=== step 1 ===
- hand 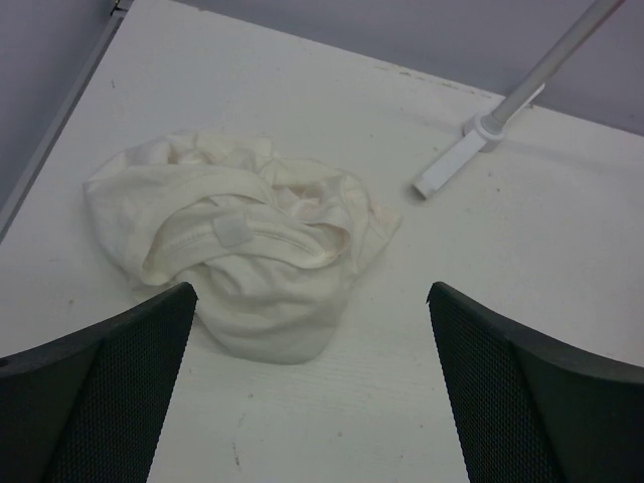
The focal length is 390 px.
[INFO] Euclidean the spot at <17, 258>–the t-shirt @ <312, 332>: 29.5 cm.
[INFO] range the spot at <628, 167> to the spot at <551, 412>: 77.5 cm.
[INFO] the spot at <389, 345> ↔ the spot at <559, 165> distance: 43.6 cm.
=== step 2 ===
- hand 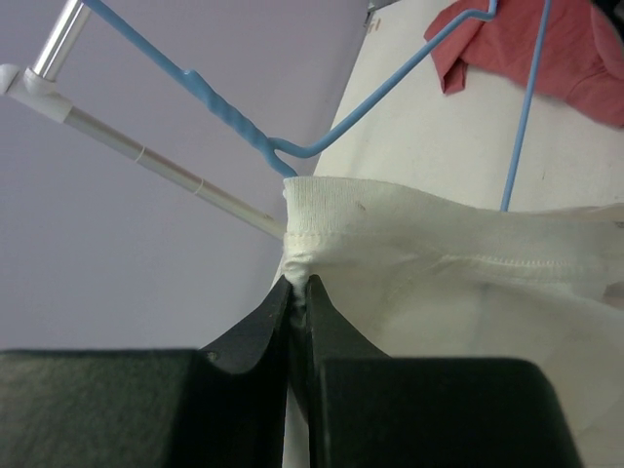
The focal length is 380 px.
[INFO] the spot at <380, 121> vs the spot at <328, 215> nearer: The spot at <328, 215>.
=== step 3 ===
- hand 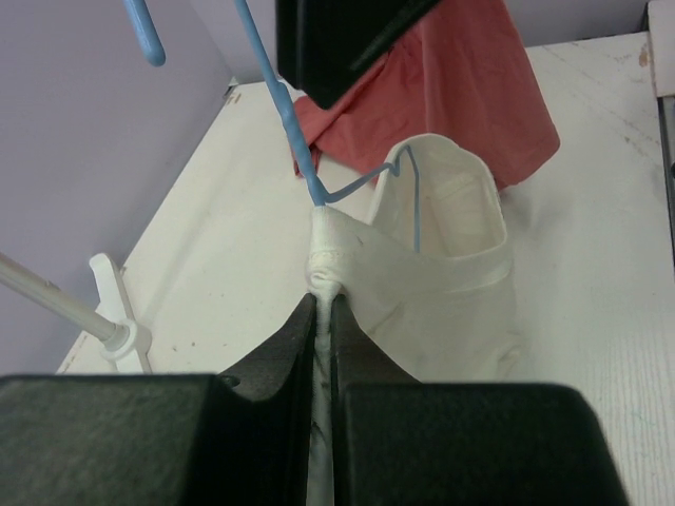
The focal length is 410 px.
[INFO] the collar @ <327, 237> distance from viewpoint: 15.1 cm.
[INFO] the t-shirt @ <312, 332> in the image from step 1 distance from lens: 37.7 cm.
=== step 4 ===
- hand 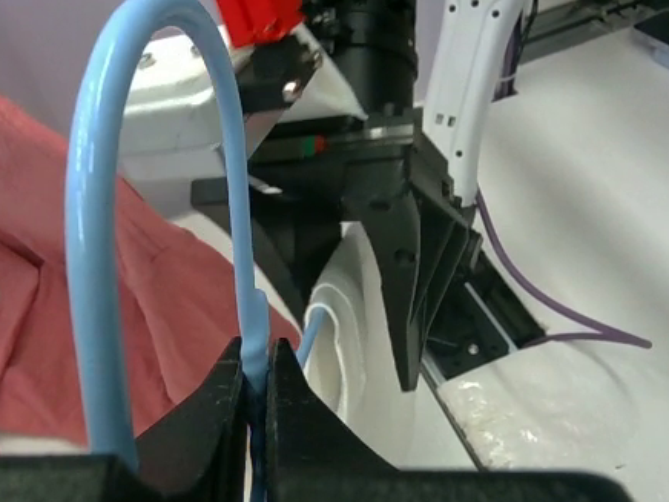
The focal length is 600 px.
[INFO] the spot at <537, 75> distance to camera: 88.1 cm.
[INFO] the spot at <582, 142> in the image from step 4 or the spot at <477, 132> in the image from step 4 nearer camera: The spot at <477, 132> in the image from step 4.
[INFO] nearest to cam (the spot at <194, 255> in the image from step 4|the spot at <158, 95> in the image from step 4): The spot at <158, 95> in the image from step 4.
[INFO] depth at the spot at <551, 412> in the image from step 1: 7.4 cm.
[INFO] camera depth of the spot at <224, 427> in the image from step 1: 35.5 cm.
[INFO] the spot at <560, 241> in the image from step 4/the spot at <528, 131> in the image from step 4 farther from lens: The spot at <528, 131> in the image from step 4.
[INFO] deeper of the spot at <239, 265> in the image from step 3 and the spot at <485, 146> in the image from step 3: The spot at <239, 265> in the image from step 3.
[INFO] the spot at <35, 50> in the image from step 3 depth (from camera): 54.8 cm.
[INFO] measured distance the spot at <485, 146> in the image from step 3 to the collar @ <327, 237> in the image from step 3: 27.7 cm.
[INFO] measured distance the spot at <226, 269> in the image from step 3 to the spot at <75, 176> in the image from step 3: 27.8 cm.
